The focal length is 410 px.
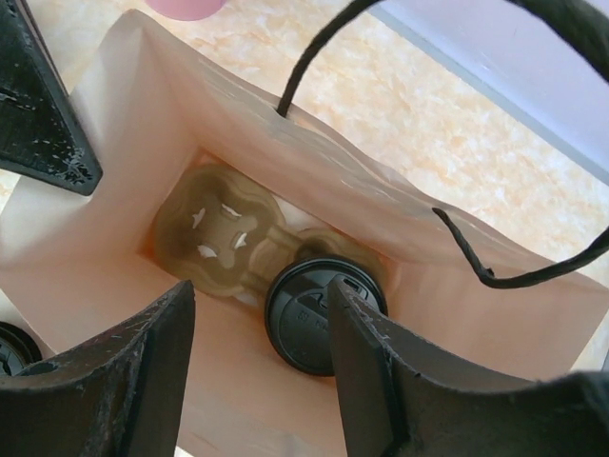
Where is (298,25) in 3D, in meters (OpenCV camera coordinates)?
(-0.008, -0.243, 0.493)

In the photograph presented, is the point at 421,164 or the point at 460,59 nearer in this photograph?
the point at 421,164

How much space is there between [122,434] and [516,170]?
55.5cm

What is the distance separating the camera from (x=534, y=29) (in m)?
0.478

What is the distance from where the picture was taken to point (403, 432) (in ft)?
0.228

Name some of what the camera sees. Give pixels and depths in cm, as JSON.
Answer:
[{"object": "takeout coffee", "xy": [302, 310], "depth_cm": 32.4}, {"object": "moulded cup carrier", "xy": [221, 233], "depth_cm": 38.0}]

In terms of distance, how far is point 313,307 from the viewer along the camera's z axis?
32.6 centimetres

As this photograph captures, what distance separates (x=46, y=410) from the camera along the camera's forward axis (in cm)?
4.5

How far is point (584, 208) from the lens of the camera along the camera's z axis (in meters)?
0.543

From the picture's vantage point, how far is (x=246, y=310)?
37.4 cm

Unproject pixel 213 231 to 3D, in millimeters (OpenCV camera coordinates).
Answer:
(-85, 3, 379)

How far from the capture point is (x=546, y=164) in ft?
1.783

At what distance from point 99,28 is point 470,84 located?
1.475 ft

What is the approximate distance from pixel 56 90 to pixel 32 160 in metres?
0.026

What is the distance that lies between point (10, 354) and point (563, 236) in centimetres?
59.5

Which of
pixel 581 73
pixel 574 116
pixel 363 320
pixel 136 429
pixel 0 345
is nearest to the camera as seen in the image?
pixel 136 429

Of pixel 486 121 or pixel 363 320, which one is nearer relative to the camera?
pixel 363 320

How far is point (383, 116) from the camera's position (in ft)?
1.625
